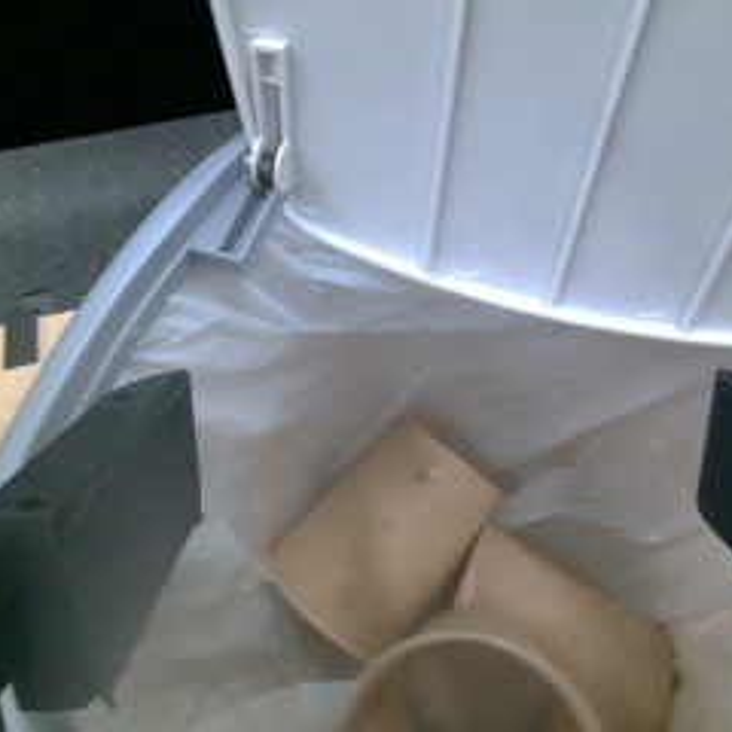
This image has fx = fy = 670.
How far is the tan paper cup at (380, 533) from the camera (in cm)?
26.5
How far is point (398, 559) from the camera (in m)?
0.255
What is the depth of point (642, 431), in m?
0.237
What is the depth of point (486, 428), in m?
0.269
